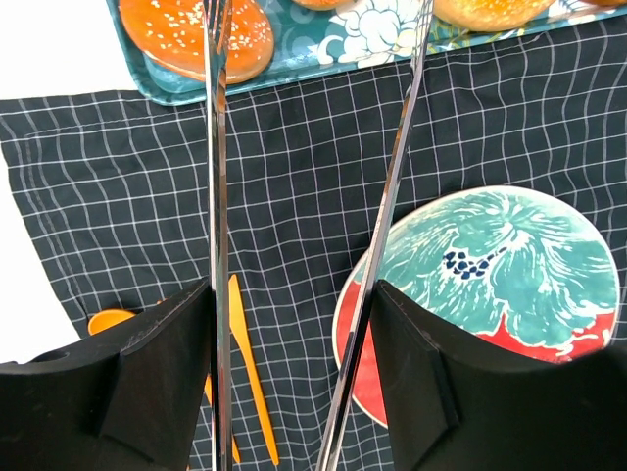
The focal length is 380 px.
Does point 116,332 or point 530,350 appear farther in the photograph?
point 530,350

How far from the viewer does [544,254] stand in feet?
0.93

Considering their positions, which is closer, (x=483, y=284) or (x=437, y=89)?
(x=437, y=89)

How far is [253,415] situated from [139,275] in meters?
0.16

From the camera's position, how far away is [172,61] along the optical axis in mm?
210

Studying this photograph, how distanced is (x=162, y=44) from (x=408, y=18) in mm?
148

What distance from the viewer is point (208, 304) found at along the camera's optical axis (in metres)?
0.13

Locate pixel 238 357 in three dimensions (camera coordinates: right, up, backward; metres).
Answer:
(-0.058, -0.095, -0.313)

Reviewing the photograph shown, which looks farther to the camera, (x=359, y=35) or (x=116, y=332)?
(x=359, y=35)

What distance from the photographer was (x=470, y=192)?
25.1cm

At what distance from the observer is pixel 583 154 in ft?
0.88

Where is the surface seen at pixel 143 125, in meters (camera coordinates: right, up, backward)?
(-0.106, 0.074, -0.242)

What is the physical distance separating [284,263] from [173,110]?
0.417 ft

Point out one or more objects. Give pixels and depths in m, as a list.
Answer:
- blue tray (304, 64): 0.243 m

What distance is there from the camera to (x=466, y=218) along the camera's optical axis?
267mm

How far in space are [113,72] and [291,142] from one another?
12.1 centimetres

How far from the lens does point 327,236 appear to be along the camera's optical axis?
27.6 cm

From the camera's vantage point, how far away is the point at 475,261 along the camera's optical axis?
287mm
